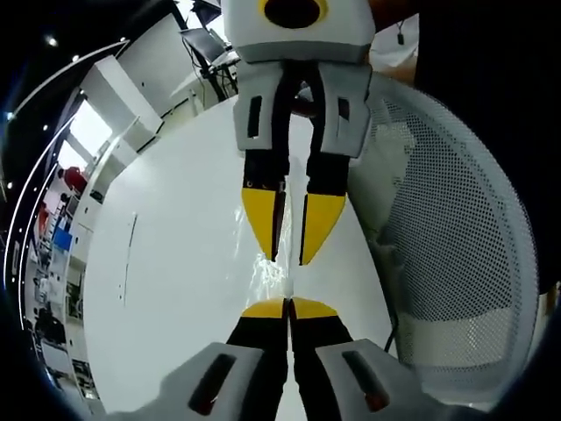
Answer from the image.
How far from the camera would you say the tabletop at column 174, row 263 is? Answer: around 12.5 inches
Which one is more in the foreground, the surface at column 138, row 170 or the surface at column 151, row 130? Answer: the surface at column 138, row 170
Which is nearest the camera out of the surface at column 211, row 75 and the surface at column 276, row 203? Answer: the surface at column 276, row 203
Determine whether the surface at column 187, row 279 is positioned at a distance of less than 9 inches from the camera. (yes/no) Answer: no
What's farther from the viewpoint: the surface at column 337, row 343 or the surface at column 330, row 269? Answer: the surface at column 330, row 269
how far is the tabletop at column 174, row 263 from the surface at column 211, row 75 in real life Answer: around 32.9 inches
